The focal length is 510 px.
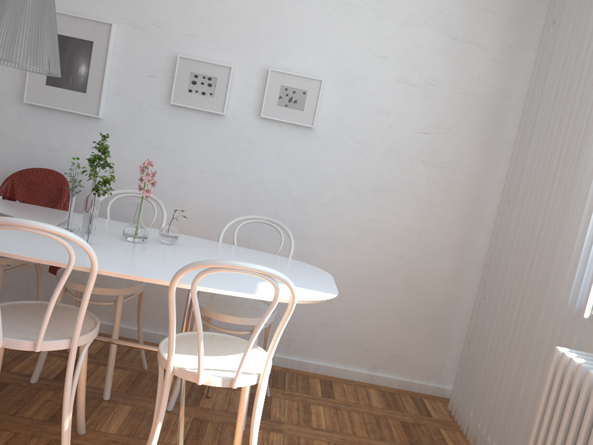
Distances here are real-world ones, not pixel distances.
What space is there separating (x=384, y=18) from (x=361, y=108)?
51cm

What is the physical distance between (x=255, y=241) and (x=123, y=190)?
2.63 ft

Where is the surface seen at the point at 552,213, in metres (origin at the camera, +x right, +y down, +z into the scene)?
(1.13, -0.08, 2.27)

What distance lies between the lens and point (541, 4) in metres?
2.89

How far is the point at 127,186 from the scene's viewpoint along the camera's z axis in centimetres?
300

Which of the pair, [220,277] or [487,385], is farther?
[487,385]

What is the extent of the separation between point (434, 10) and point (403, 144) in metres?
0.76

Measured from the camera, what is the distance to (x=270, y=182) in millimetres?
3003

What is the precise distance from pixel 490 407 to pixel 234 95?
2.13m

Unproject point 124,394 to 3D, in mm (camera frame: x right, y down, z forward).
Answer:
(-812, 773, 2430)

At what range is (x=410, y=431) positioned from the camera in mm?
2643

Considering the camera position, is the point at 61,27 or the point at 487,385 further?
the point at 61,27

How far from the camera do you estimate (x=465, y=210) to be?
9.96ft

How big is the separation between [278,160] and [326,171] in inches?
11.3

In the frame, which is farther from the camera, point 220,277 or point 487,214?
point 487,214

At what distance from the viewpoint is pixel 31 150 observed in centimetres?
296

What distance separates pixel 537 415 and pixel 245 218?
5.21 feet

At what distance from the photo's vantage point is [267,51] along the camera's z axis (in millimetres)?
2903

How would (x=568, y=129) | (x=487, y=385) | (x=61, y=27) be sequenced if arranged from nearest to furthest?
(x=568, y=129)
(x=487, y=385)
(x=61, y=27)

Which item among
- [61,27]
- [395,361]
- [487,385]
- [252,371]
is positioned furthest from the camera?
[395,361]

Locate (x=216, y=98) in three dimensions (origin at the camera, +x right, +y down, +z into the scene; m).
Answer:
(-0.45, -0.75, 2.89)

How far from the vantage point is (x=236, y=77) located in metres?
2.92

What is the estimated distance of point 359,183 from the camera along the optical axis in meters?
3.01
